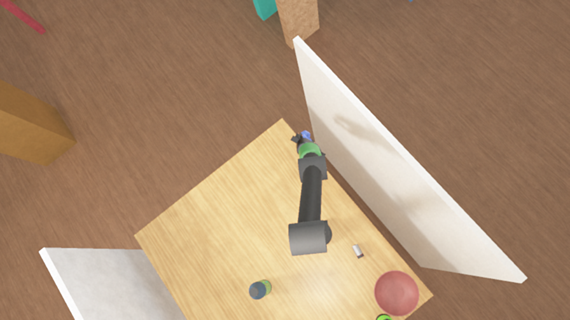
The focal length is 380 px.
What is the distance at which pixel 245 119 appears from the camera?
2.45 metres

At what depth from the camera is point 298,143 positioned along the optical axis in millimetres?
1217

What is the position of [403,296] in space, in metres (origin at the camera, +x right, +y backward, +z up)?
(0.424, -1.365, -0.491)

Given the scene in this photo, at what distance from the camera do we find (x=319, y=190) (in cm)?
95.4

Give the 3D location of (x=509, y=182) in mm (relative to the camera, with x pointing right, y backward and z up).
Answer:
(1263, -2134, -127)

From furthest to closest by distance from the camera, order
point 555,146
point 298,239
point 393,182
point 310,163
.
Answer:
point 555,146
point 393,182
point 310,163
point 298,239

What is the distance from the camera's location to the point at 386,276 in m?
1.37

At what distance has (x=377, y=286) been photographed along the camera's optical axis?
1365 mm

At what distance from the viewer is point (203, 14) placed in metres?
2.68

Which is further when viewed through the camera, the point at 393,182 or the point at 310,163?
the point at 393,182

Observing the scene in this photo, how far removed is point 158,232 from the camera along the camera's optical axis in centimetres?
155.3

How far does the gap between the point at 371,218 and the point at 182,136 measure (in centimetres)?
130.2

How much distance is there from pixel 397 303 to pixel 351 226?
31.4 centimetres

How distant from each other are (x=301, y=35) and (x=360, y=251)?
5.133 ft

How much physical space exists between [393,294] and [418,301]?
88 millimetres

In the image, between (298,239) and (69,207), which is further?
(69,207)

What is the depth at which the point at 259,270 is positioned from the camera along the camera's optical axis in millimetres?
1461
